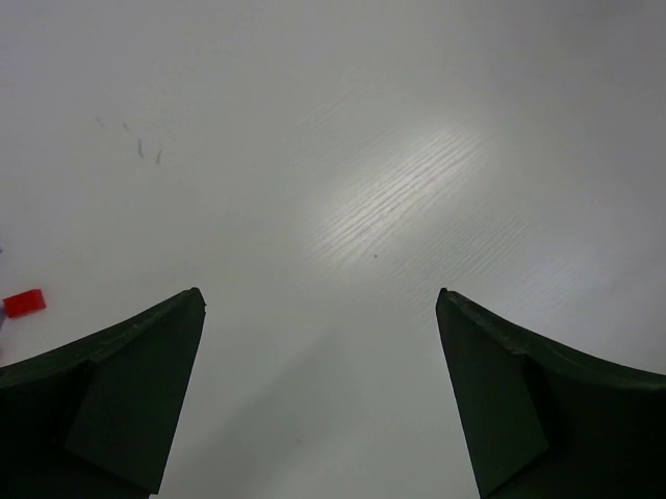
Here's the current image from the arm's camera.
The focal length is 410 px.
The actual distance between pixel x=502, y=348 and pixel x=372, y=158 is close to 28.3 centimetres.
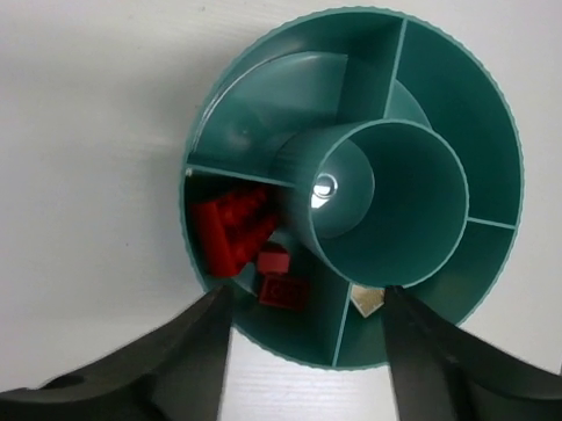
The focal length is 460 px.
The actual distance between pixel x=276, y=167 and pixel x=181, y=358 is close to 14.1 centimetres.
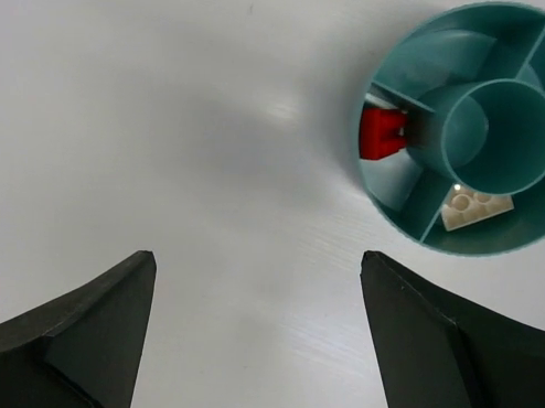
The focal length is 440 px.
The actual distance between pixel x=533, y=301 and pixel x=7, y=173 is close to 47.1 centimetres.
